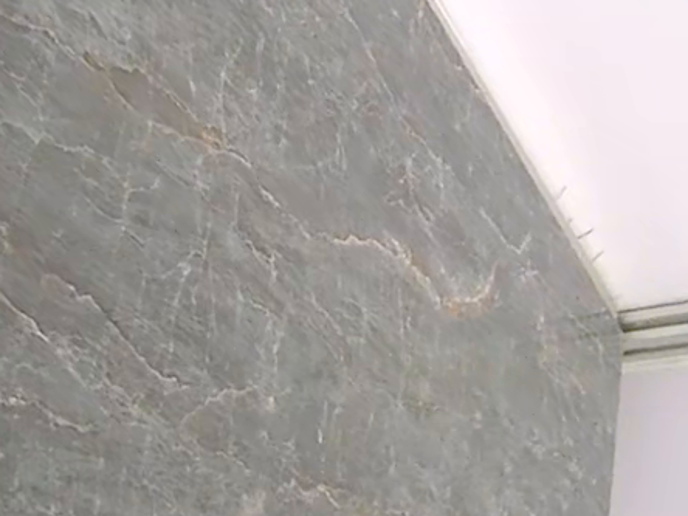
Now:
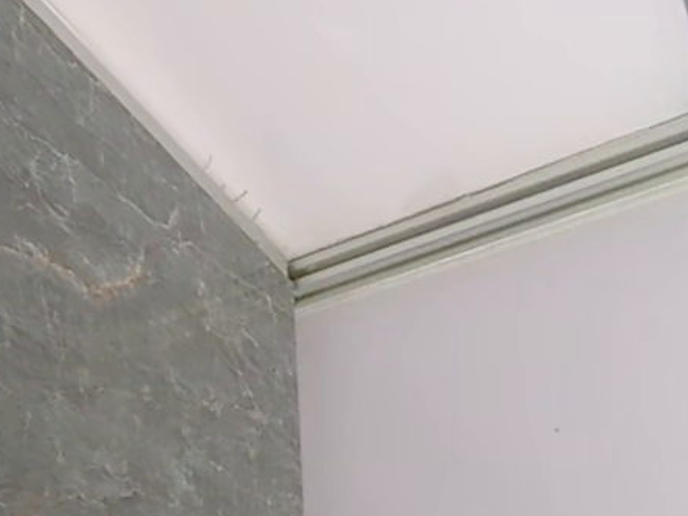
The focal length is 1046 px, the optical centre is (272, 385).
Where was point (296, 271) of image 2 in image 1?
[628, 324]
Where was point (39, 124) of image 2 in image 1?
[421, 122]
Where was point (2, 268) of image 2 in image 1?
[369, 262]
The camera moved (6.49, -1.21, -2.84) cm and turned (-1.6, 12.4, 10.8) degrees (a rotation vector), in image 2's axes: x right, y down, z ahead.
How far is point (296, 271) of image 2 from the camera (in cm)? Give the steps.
Match in image 1: (628, 324)
Lens distortion: small, but non-square pixels can throw off triangulation
Estimated depth ≈ 93.1 cm
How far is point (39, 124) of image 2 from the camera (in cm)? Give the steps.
Match in image 1: (421, 122)
Lens distortion: small, but non-square pixels can throw off triangulation
Estimated depth ≈ 61.3 cm
